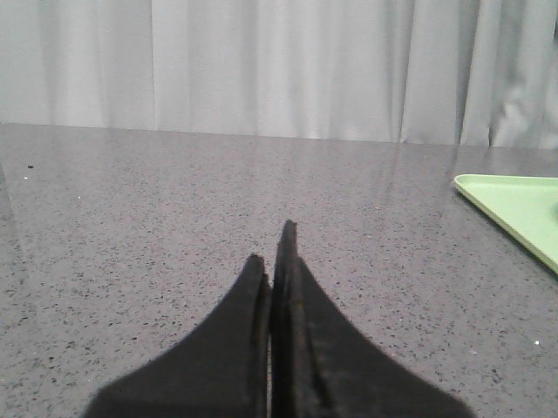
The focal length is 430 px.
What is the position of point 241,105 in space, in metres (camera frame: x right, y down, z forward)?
(-0.068, -0.148, 0.754)

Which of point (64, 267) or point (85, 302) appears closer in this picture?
point (85, 302)

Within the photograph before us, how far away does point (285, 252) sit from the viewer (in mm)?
113

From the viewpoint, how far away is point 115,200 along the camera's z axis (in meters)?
0.445

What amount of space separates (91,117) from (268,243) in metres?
0.534

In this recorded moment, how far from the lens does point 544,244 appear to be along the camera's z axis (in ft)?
1.284

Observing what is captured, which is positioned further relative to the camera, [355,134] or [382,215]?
[355,134]

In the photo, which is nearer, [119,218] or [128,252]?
[128,252]

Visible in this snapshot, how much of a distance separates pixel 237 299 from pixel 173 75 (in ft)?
2.293

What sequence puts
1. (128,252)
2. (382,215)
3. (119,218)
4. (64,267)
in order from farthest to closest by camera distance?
1. (382,215)
2. (119,218)
3. (128,252)
4. (64,267)

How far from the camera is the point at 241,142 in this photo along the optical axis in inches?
28.22

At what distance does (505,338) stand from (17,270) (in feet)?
1.090

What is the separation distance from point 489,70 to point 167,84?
0.552 meters

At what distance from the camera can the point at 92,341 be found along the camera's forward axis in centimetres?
24.4

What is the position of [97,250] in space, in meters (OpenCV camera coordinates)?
(-0.146, 0.049, 0.343)

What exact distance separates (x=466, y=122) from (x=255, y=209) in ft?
1.667

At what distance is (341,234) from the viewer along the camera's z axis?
0.393m

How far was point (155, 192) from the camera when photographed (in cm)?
47.6

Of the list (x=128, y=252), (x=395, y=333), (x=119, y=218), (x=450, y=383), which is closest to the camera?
(x=450, y=383)

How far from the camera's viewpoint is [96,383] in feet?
0.707

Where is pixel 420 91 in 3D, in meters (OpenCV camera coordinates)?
(0.245, -0.172, 0.746)

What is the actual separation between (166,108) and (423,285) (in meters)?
0.573

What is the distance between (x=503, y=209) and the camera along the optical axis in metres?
0.471
